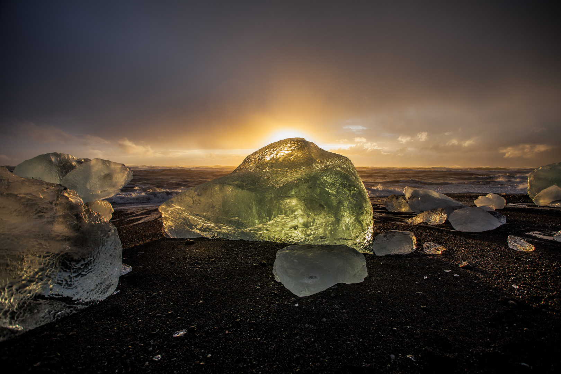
Q: How far apart, point to point, are the small ice fragment near x=317, y=267 and the translucent ice chunk near x=278, y=200? Roughly is fine.
A: Best guess: 16 in.
Q: Farther one, the translucent ice chunk near x=278, y=200 or the small ice fragment near x=317, y=267?
A: The translucent ice chunk is the more distant one.
Q: Which is physically bigger? the translucent ice chunk near x=278, y=200 or the small ice fragment near x=317, y=267
A: The translucent ice chunk wins.
